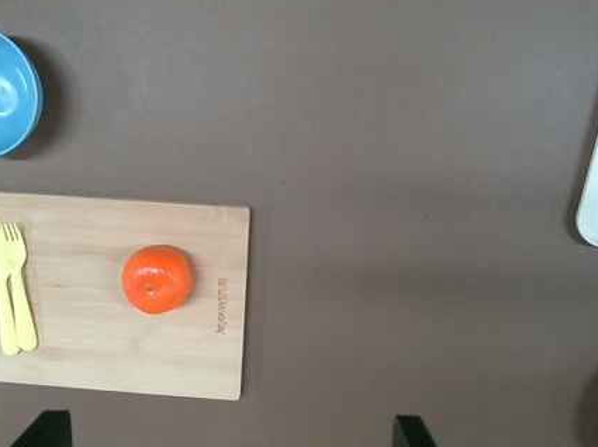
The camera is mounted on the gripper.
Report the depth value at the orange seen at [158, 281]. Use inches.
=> ~23.0 in
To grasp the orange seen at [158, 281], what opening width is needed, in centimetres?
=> ~7.4 cm
